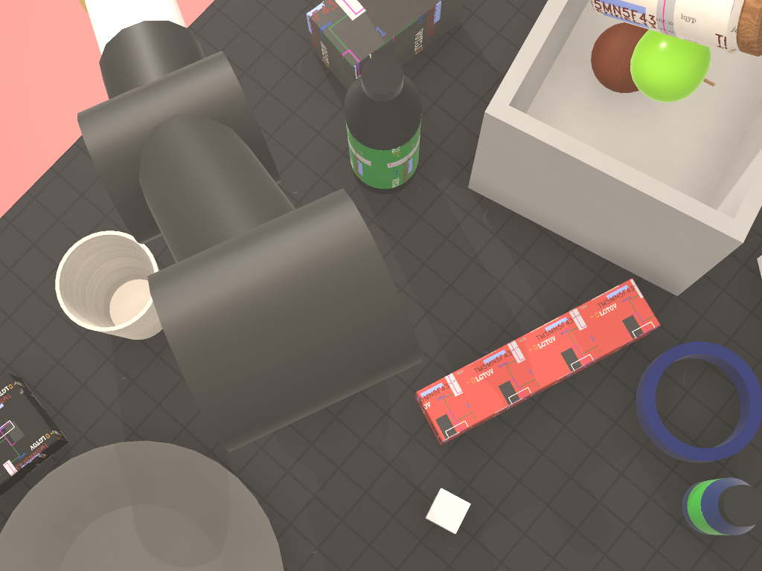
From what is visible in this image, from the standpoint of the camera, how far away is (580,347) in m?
0.829

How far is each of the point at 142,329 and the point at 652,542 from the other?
1.448 ft

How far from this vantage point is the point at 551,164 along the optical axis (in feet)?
2.500

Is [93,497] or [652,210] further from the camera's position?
[93,497]

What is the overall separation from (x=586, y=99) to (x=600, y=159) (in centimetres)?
20.5

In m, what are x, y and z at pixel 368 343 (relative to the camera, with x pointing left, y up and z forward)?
(0.004, -0.021, 0.376)

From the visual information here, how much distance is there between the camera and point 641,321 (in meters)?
0.834

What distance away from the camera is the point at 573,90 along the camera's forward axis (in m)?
0.920

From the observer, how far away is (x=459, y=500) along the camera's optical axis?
2.685 feet

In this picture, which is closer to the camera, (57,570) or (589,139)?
(57,570)

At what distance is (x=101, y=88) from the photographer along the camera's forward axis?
6.146 ft

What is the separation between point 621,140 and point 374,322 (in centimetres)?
59.3

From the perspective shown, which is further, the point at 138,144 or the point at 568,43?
the point at 568,43

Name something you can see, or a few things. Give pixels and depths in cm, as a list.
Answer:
- box [536, 361]: 82.7 cm

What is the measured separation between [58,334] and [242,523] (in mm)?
226

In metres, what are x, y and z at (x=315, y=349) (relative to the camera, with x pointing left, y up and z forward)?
(0.023, -0.023, 0.370)

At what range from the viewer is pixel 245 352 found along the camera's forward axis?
1.201 ft

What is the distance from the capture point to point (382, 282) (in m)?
0.370
